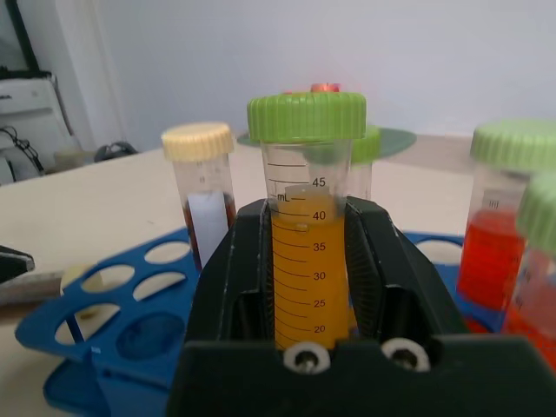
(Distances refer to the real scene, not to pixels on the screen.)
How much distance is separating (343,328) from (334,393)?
0.214 feet

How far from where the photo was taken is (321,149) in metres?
0.088

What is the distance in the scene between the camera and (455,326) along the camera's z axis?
0.216ft

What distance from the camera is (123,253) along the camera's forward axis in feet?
0.670

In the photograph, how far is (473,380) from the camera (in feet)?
0.165

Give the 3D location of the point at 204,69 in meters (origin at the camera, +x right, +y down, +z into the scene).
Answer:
(-0.179, -0.352, 0.877)

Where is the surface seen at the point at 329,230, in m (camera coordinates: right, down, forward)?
(0.016, 0.006, 0.098)

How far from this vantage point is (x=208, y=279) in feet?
0.224

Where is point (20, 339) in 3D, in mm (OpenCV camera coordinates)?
(-108, 56, 145)

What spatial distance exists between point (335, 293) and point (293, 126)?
53 mm

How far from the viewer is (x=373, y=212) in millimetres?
92

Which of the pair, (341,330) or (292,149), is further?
(341,330)

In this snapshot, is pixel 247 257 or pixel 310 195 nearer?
pixel 247 257

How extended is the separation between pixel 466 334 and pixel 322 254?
0.138ft

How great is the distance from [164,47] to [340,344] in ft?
3.450

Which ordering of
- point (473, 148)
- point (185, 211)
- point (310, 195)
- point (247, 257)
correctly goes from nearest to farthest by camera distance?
point (247, 257) → point (310, 195) → point (473, 148) → point (185, 211)

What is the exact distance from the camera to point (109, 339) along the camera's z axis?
5.42 inches

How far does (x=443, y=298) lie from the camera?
6.8 centimetres

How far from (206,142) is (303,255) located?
0.081 metres

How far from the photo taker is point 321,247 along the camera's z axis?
0.323 ft

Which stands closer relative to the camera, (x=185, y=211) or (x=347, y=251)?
(x=347, y=251)

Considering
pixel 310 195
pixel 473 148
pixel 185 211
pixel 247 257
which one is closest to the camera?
pixel 247 257

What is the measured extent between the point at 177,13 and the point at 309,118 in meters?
0.950
